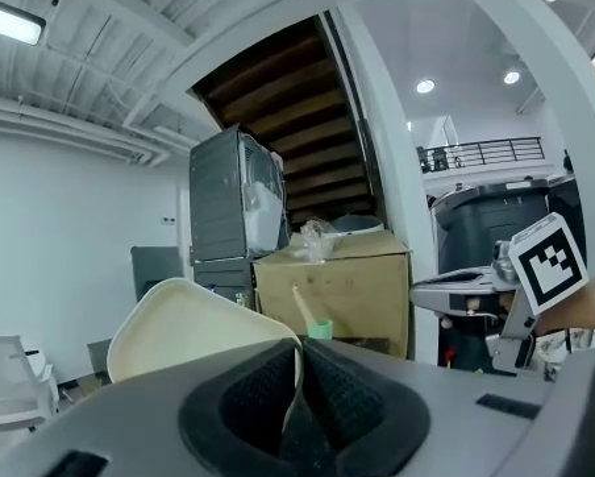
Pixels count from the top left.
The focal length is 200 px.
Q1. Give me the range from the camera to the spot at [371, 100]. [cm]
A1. Estimated at 94 cm.

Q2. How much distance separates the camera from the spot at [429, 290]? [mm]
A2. That's 209 mm.

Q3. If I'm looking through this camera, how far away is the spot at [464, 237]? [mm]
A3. 731 mm from the camera.

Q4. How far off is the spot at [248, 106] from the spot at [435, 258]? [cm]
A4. Just about 185 cm.

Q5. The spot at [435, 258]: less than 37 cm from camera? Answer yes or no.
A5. No.

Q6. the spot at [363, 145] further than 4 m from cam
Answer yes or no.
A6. No.

